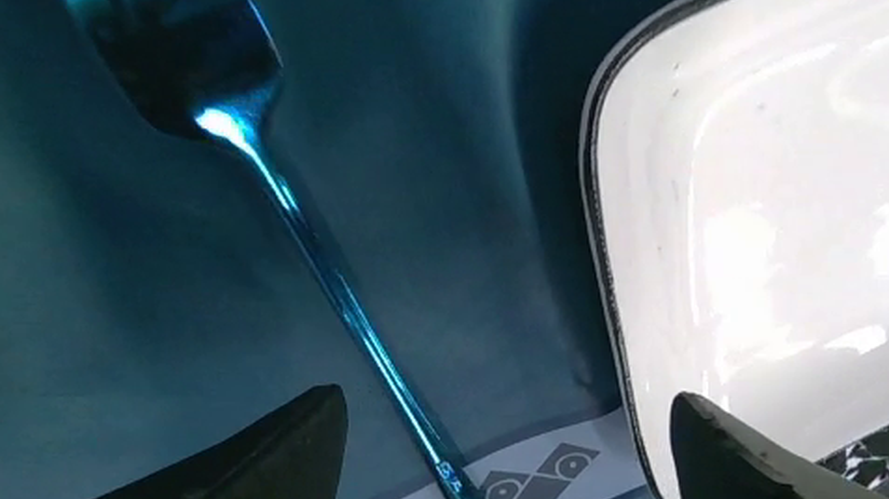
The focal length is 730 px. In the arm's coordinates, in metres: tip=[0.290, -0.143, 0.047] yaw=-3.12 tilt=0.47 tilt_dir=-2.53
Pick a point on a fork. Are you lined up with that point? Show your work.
Fork: pixel (168, 17)
Going straight down, the gripper lands at: (448, 309)
Offset right in the picture ≈ -0.046 m
Offset up in the picture ≈ 0.074 m
Picture right, in the arm's axes = (cos(yaw), sin(yaw)) = (cos(-3.12), sin(-3.12)) = (-1.000, -0.022)
Picture up, in the arm's axes = (-sin(yaw), cos(yaw)) = (0.022, -1.000)
Move = offset right × picture right + offset up × picture up = -0.046 × (-1.000, -0.022) + 0.074 × (0.022, -1.000) = (0.048, -0.073) m
Goal = tip + move = (0.290, -0.143) + (0.048, -0.073) = (0.338, -0.216) m
Length of the move = √(0.048² + (-0.073)²) = 0.087 m
Lined up (within 0.02 m)? 0.087 ≥ 0.02, so no
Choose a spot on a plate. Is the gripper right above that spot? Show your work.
Plate: pixel (847, 149)
Going straight down, the gripper lands at: (448, 309)
Offset right in the picture ≈ 0.100 m
Offset up in the picture ≈ 0.033 m
Picture right, in the arm's axes = (cos(yaw), sin(yaw)) = (cos(-3.12), sin(-3.12)) = (-1.000, -0.022)
Picture up, in the arm's axes = (-sin(yaw), cos(yaw)) = (0.022, -1.000)
Move = offset right × picture right + offset up × picture up = 0.100 × (-1.000, -0.022) + 0.033 × (0.022, -1.000) = (-0.099, -0.035) m
Goal = tip + move = (0.290, -0.143) + (-0.099, -0.035) = (0.191, -0.178) m
Length of the move = √((-0.099)² + (-0.035)²) = 0.105 m
Lined up (within 0.02 m)? 0.105 ≥ 0.02, so no
